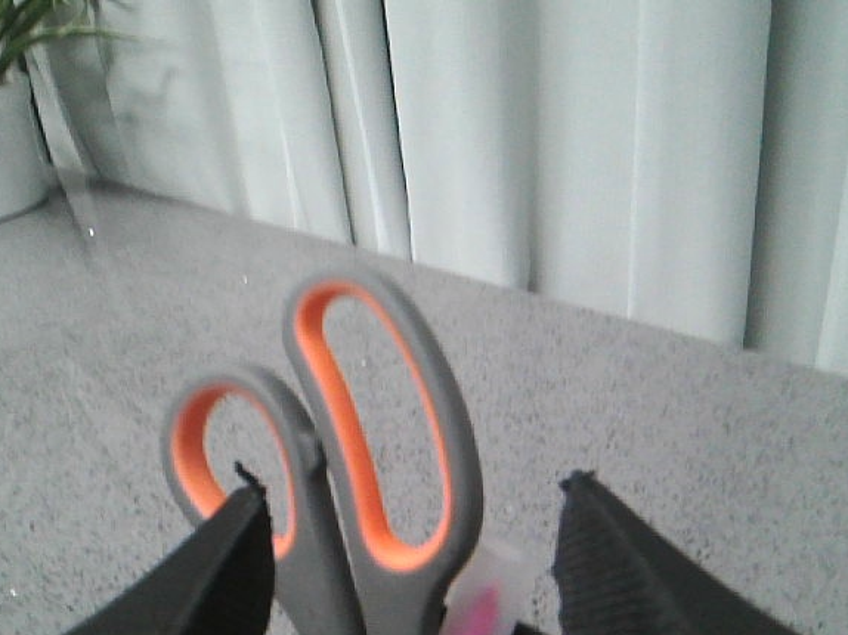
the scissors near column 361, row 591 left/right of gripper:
left
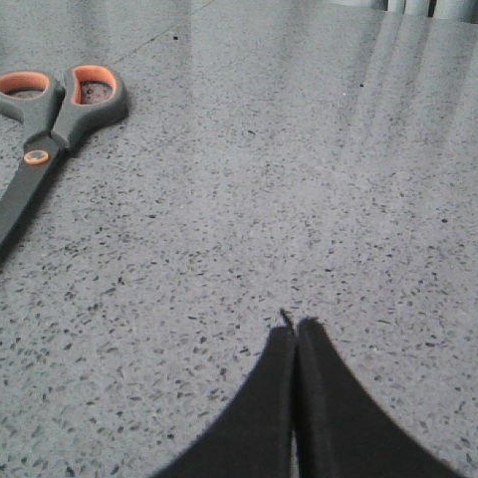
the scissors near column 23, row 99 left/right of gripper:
left
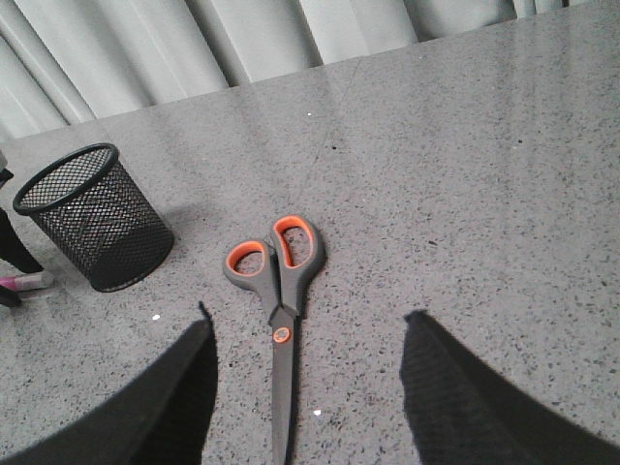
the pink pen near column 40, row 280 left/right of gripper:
left
